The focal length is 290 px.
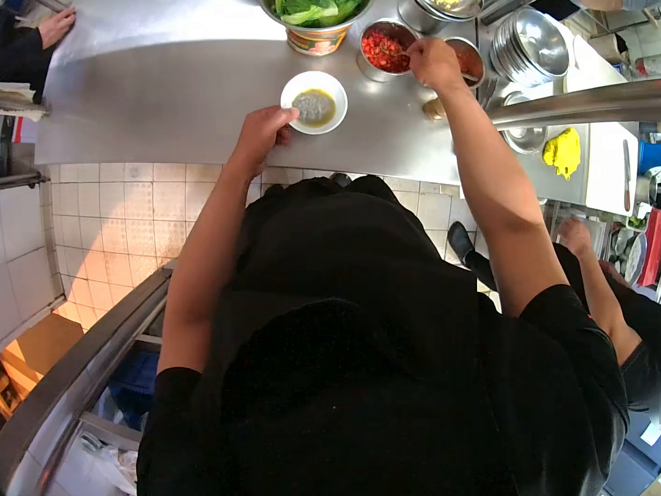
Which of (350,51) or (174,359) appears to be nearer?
(174,359)

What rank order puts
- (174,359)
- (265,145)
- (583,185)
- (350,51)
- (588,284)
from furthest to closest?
1. (583,185)
2. (588,284)
3. (350,51)
4. (265,145)
5. (174,359)

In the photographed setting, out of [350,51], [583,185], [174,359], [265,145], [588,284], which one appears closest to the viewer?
[174,359]

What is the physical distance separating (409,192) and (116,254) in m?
1.730

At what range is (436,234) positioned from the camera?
1537mm

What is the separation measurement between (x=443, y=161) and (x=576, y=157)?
0.461 metres

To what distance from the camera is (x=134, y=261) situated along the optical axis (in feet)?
4.570

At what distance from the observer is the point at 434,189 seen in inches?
57.39

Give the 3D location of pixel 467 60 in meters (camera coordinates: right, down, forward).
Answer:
(0.298, -0.409, 0.484)

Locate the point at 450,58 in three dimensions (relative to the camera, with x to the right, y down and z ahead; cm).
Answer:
(18.4, -29.3, 35.0)

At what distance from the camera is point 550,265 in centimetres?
25.4

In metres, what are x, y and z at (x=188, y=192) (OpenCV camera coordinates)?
(-0.721, -0.264, 1.314)

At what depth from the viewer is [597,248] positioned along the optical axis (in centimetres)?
133.7

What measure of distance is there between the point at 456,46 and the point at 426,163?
0.288 metres

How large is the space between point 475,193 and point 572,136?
581mm

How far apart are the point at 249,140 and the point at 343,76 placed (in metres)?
0.296

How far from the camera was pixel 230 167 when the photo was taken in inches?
15.75

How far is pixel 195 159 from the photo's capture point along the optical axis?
1.290 m

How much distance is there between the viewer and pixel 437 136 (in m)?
0.580

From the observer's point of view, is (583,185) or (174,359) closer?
(174,359)

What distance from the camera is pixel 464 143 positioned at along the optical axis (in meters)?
0.357

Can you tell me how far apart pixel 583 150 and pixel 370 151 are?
2.368 ft
